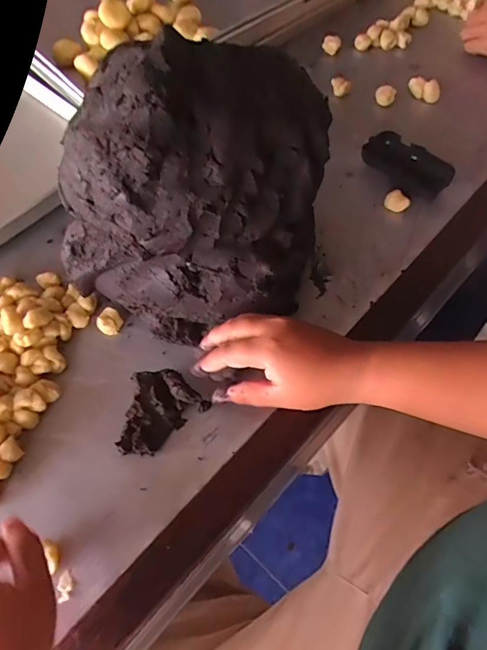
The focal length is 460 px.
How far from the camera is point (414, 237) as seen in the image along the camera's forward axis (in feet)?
1.70

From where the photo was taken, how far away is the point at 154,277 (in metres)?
0.42

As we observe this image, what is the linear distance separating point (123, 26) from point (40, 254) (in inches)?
14.24

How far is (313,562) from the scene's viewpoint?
974 mm

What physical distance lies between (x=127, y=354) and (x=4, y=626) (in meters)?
0.25

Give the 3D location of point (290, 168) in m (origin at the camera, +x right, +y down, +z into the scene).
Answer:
(0.040, -0.131, 0.383)

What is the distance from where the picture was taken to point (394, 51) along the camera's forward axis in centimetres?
71.2

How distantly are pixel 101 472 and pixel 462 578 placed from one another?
0.975 ft

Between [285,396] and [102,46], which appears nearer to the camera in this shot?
[285,396]

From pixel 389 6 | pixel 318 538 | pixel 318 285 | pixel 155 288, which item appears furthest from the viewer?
pixel 318 538

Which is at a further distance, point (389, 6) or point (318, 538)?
point (318, 538)

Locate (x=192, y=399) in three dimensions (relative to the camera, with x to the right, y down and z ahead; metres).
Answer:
(-0.048, 0.070, 0.428)

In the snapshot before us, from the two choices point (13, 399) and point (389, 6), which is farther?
point (389, 6)

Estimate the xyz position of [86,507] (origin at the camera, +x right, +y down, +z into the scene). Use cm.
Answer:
(-13.8, 16.0, 40.2)

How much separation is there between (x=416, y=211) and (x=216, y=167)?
0.949ft

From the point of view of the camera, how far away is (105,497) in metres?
0.40

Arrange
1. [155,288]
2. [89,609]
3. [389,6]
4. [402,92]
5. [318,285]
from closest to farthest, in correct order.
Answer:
[89,609], [155,288], [318,285], [402,92], [389,6]

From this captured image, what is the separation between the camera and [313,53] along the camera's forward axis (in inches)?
28.13

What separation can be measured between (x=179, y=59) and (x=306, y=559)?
961 millimetres

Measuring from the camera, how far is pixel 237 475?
0.41m

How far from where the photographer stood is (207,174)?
0.35 metres

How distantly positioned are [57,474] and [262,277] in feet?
0.85

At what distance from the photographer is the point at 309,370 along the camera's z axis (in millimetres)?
381
